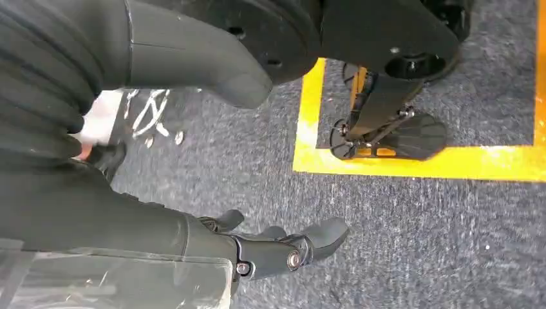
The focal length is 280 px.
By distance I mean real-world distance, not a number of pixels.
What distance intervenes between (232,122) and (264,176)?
0.235 m

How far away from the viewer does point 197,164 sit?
97.5 centimetres

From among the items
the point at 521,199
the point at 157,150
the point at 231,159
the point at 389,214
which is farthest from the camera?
the point at 157,150

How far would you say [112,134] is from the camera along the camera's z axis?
135.0 cm

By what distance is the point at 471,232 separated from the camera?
502 mm

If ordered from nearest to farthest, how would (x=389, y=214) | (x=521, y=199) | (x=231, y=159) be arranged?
(x=521, y=199), (x=389, y=214), (x=231, y=159)

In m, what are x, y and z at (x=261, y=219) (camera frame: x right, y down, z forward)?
(-0.033, 0.174, 0.777)

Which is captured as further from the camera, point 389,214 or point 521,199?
point 389,214

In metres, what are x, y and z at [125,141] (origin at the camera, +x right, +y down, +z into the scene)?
(-0.674, -0.067, 1.265)

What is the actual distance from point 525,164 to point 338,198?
34.6 cm

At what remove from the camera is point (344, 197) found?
654 mm

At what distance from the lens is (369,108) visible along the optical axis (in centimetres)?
37.5

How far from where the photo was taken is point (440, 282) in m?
0.513

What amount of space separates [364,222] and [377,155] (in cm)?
15.1

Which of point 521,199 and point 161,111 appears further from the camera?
point 161,111

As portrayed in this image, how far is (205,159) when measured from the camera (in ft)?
3.139

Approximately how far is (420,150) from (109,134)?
1395 millimetres

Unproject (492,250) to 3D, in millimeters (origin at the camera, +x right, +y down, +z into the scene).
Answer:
(381, 164, 480)

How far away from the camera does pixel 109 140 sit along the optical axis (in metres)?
1.372

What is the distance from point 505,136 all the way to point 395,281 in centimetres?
34.4

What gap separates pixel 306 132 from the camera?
754mm

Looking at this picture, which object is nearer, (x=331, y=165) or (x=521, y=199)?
(x=521, y=199)

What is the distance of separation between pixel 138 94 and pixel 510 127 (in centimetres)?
132.5
